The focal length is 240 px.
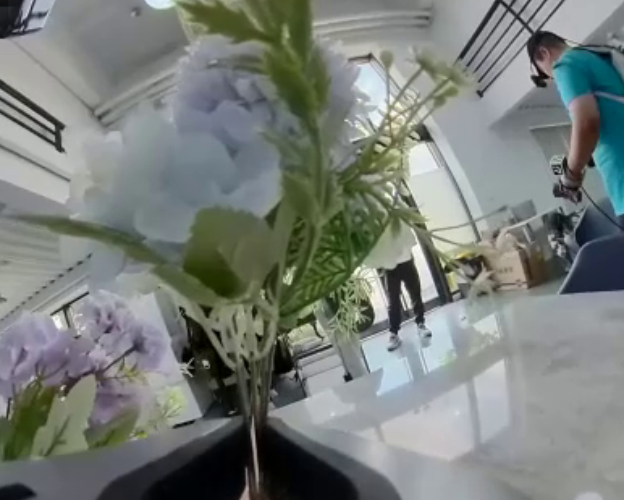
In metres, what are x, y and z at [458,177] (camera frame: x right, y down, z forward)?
(2.292, -1.176, 3.737)

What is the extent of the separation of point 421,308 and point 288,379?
1.743 meters

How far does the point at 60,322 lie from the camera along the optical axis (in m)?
2.731

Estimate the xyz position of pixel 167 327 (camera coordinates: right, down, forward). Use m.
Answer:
(-1.723, 0.900, 2.480)

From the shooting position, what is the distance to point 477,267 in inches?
127.21

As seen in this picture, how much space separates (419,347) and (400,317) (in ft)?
1.281

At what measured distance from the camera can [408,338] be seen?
2.692 metres

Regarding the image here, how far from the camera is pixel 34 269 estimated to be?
6.615 feet

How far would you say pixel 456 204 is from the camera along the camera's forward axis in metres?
3.784

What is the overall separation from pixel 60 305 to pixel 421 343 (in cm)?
541.3

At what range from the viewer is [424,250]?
358.8 centimetres

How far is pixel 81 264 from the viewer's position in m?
2.677

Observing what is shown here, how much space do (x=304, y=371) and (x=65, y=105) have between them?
15.139 feet

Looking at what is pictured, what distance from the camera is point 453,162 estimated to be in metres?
3.722

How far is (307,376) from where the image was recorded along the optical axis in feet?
7.442

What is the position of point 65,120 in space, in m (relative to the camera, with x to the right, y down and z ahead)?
(-3.006, -1.908, 2.089)

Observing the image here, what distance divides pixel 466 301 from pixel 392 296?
1352mm

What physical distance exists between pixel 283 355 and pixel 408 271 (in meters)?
1.679
